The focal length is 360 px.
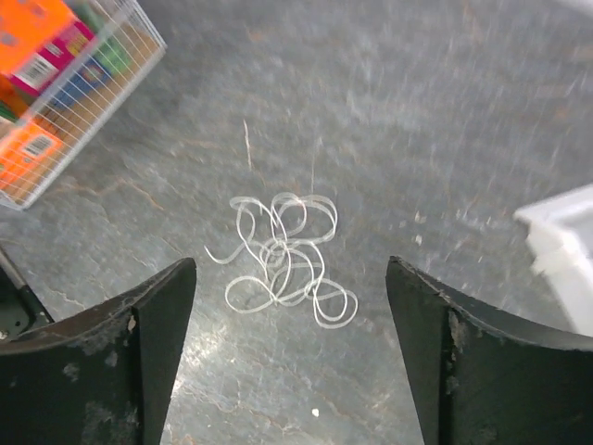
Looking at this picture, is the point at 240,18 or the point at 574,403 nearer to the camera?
the point at 574,403

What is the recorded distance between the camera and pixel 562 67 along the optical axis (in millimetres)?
412

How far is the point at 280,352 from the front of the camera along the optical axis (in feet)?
1.227

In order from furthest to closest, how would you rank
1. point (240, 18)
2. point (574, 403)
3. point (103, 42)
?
point (240, 18) > point (103, 42) > point (574, 403)

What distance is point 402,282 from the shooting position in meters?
0.130

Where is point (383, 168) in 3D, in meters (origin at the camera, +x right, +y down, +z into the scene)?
(0.100, -0.062, 0.412)

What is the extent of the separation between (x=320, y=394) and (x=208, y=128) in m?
0.340

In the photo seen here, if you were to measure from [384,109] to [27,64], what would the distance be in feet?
1.345

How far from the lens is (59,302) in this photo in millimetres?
431

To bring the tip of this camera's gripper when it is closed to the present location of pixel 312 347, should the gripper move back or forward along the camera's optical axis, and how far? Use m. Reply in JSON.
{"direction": "forward", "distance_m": 0.221}

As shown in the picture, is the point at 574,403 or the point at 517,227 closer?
the point at 574,403

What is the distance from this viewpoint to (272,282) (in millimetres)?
396

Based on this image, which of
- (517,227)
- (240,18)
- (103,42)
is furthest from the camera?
(240,18)

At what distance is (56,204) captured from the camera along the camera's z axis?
47.1 centimetres

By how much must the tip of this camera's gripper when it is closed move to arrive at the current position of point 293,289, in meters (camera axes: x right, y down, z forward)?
(0.000, 0.053, 0.241)

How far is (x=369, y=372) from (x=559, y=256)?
199 millimetres

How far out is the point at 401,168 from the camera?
16.09 inches

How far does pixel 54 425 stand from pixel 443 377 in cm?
8.9

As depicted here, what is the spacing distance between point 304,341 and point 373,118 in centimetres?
26.8

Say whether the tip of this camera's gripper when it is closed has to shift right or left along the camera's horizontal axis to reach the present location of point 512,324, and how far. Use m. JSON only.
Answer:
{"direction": "right", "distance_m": 0.052}

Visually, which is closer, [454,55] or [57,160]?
[454,55]

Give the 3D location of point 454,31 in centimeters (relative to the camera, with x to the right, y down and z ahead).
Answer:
(20.0, -24.0, 44.9)

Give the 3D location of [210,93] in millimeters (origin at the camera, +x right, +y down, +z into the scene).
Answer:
(-112, -173, 482)

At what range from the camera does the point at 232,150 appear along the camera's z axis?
1.481ft

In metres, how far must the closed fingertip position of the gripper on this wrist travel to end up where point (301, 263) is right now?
0.249

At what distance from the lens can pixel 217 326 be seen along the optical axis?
392mm

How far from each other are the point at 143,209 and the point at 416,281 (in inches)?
15.88
